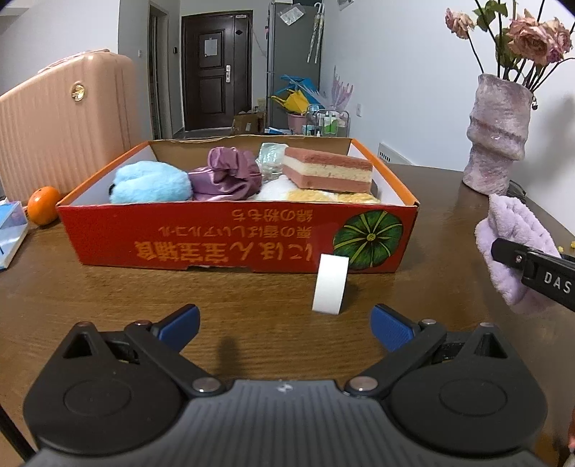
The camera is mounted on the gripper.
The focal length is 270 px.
the brown table at (107, 305) camera range	18.5 cm
distance from camera to the pink-and-cream layered sponge at (325, 172)	23.0 cm
the bunched purple cloth at (226, 177) depth value	26.1 cm
the small white sponge at (331, 283) depth (from camera)	18.6 cm
